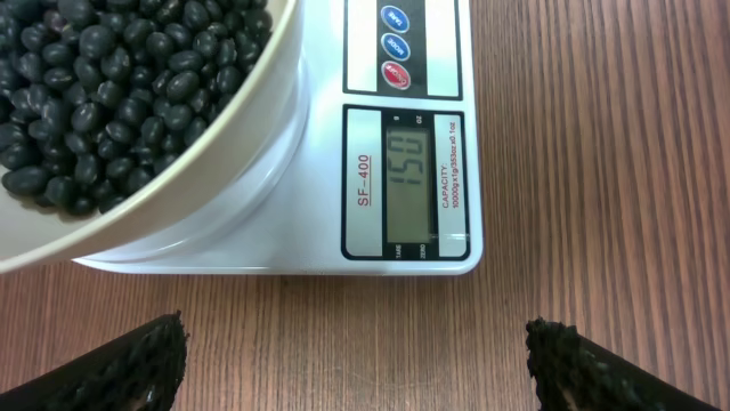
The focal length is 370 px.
hmm, the white bowl located at (x=249, y=121)... left of my hand or right?
Answer:
left
How far forward is the scale located at (x=354, y=201), measured from the fingertips along where the gripper points (millimetres)?
Answer:
~71 mm
I need to point straight at the scale located at (x=354, y=201). How much left/right, how much up/down (millimetres)?
Answer:
left 4 mm, up 5 mm
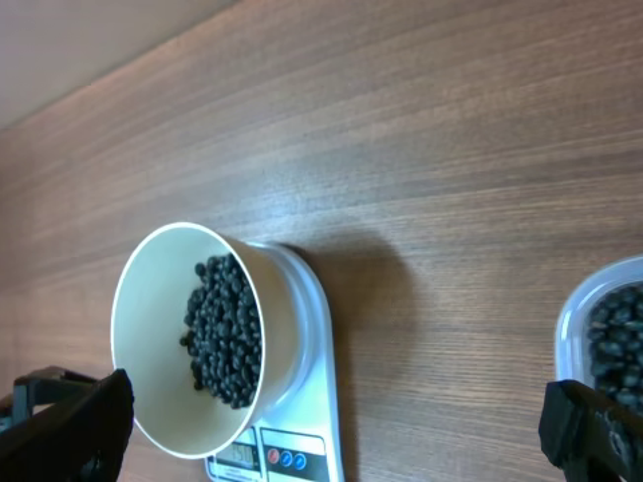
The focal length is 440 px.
hmm, the bowl located at (x=185, y=421)... left of my hand or right?
Answer:
left
How far forward is the bowl located at (x=185, y=421), measured from the fingertips along where the gripper points (millimetres)?
Answer:
~177 mm
